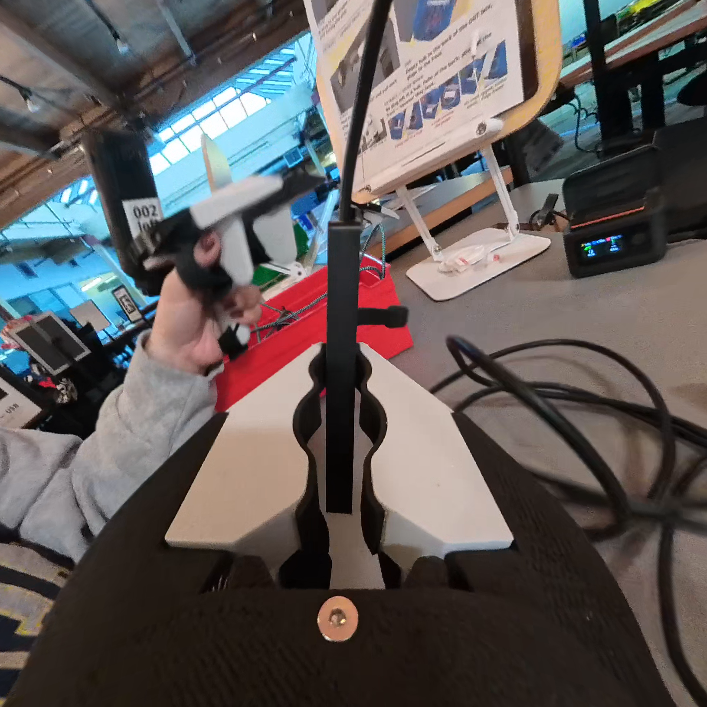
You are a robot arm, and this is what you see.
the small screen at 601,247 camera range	353 millimeters
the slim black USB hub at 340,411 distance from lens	123 millimeters
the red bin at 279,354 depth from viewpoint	386 millimeters
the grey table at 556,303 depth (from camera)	363 millimeters
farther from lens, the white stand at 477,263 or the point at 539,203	the point at 539,203
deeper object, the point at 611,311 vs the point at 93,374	the point at 93,374
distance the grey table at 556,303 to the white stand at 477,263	199 millimeters
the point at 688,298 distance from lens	283 millimeters
